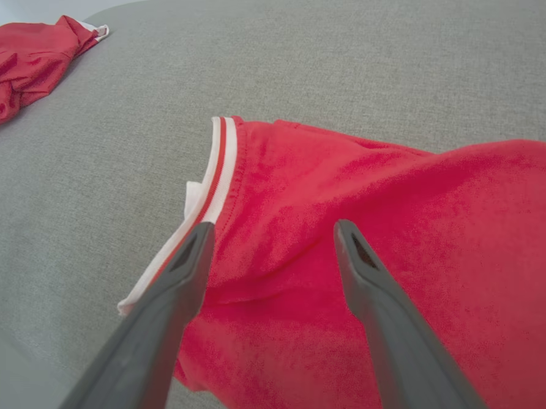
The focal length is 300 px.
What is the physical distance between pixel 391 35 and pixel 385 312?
0.863ft

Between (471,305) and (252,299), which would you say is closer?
(471,305)

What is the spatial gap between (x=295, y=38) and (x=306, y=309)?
25.2cm

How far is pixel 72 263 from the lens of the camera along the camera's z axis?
24.0 centimetres

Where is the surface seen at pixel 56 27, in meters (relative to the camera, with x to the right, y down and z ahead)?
(-0.292, -0.240, 0.416)

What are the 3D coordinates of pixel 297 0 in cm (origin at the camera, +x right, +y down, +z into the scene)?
(2.7, -22.6, 34.0)

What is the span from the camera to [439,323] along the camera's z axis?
131mm

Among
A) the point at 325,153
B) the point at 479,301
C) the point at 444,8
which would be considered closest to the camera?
the point at 479,301

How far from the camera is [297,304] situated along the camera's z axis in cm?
15.6

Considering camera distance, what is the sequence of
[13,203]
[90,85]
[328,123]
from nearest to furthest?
[328,123] → [13,203] → [90,85]

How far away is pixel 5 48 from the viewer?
0.378 metres

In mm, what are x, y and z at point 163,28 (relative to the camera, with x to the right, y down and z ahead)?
(-135, -218, 384)

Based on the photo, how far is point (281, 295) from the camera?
160 mm

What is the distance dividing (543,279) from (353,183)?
0.315ft

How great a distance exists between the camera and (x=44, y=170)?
0.300m

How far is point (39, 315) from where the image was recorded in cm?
23.6

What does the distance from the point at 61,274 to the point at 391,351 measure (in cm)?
26.4

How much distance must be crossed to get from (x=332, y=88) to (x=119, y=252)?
20.6 centimetres

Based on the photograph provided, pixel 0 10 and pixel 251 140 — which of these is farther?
pixel 0 10

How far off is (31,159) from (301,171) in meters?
0.302

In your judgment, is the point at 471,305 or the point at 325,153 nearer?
the point at 471,305

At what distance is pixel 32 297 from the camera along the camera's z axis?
245 millimetres

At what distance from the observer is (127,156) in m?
0.269
